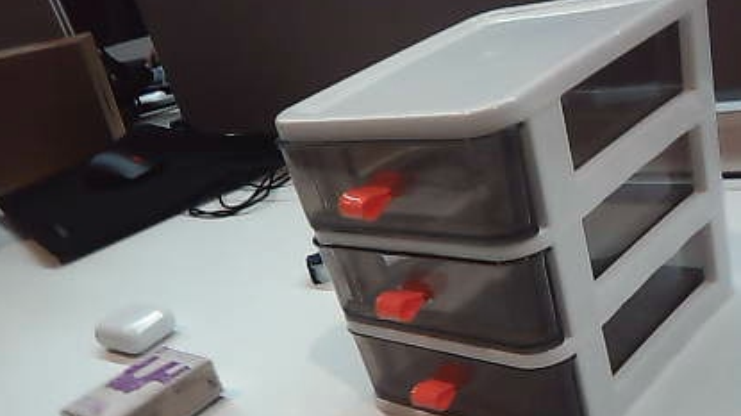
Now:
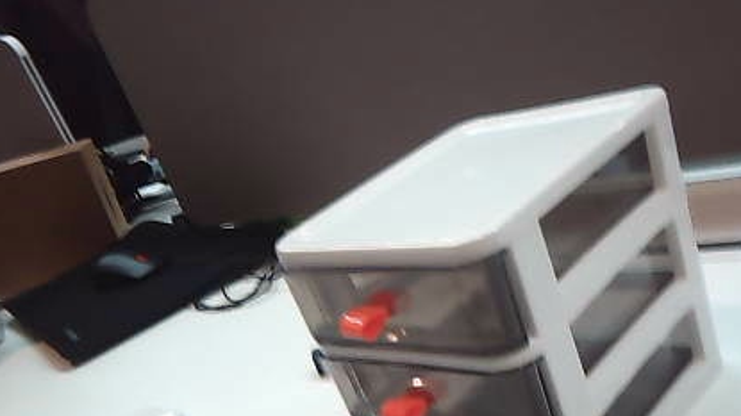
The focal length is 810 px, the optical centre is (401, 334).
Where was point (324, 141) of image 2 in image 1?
[333, 48]
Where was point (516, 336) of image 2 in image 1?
[526, 223]
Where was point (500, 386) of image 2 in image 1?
[504, 279]
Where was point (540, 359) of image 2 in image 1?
[548, 250]
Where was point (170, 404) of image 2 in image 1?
[158, 303]
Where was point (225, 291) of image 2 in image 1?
[222, 198]
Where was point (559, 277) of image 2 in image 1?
[576, 168]
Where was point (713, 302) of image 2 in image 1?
[728, 226]
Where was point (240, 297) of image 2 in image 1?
[236, 203]
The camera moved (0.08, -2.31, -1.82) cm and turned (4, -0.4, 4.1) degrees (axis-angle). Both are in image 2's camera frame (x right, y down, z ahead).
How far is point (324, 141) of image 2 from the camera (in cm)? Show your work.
In image 1: (333, 48)
Lens distortion: small
Corrected for the turn = (333, 48) rotated by (-4, 0.4, -4.1) degrees = (322, 115)
Parallax in y = 115 - 141 = -26 px
Pixels from centre = 115 - 334 = -219 px
Depth = (focal length * move down - pixels from centre * move ahead) / parallax = (810 * (-2.31) - (-219) * (-1.82)) / (-26) = (-1871.1 - 398.58) / (-26) = -2269.68 / (-26) = 87.3 cm
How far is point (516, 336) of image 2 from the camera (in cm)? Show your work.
In image 1: (526, 223)
Lens distortion: small
Corrected for the turn = (526, 223) rotated by (-4, 0.4, -4.1) degrees = (525, 271)
Parallax in y = 271 - 336 = -65 px
Pixels from centre = 271 - 334 = -63 px
Depth = (focal length * move down - pixels from centre * move ahead) / parallax = (810 * (-2.31) - (-63) * (-1.82)) / (-65) = (-1871.1 - 114.66) / (-65) = -1985.76 / (-65) = 30.6 cm
